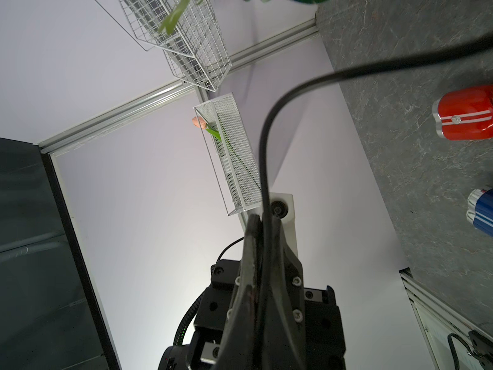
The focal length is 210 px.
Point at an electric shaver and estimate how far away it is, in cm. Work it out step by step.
Location: (472, 112)
Endpoints: (470, 87), (480, 139)
Span in pixels = √((480 − 470)² + (139 − 87)²) = 53 px
True span ≈ 5.5 cm
Depth = focal length × true span ÷ span in pixels = 210 × 5.5 ÷ 53 = 21.8 cm
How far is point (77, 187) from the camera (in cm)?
70.9
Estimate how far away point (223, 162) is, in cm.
63.9
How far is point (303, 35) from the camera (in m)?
0.62
